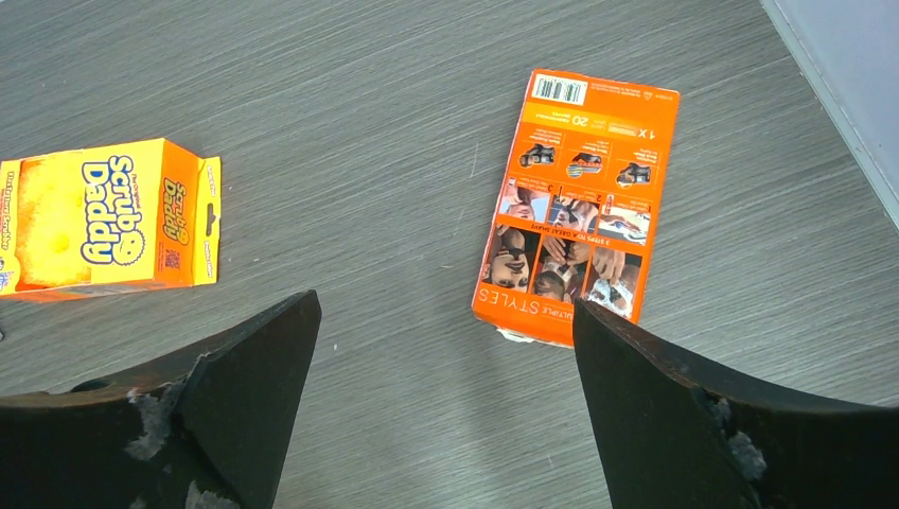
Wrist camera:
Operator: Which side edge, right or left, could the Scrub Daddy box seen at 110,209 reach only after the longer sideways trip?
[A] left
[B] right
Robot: [B]
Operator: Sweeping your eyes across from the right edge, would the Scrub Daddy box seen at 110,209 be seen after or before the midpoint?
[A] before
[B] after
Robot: [B]
